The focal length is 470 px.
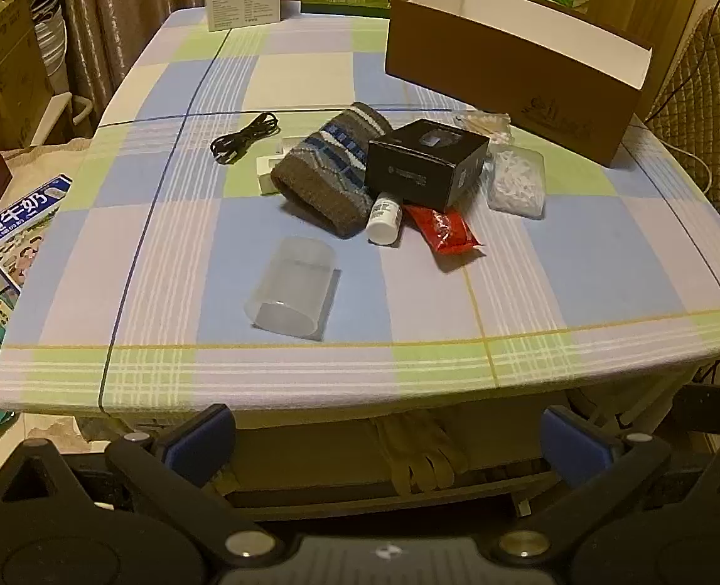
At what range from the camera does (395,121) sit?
543 millimetres

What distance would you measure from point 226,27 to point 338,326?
65.5cm

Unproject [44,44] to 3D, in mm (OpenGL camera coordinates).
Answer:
(-1069, 823, -1135)

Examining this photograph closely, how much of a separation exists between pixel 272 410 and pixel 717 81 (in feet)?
3.751

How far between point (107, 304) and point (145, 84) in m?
0.412

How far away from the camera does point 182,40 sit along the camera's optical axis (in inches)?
27.18

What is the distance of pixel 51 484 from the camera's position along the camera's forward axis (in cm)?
6.9

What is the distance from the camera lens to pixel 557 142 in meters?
0.536

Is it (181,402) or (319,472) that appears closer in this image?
(181,402)

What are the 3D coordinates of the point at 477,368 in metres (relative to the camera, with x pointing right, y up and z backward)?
(0.086, -0.055, -0.332)

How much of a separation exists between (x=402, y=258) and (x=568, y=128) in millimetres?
302

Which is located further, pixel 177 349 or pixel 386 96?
pixel 386 96

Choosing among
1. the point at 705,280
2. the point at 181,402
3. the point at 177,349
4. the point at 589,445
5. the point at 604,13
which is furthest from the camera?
the point at 604,13

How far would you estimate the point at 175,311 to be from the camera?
35.1cm

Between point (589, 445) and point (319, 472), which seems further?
point (319, 472)

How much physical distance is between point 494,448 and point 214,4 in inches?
34.65

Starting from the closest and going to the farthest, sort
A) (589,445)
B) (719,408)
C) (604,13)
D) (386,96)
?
(589,445)
(719,408)
(386,96)
(604,13)

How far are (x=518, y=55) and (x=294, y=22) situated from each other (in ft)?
1.470

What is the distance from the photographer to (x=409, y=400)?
0.321 metres

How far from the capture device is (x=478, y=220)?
43.4 centimetres

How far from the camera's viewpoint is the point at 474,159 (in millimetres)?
421

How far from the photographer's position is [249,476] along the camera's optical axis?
25.89 inches

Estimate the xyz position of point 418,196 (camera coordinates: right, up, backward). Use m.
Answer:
(0.049, 0.082, -0.390)
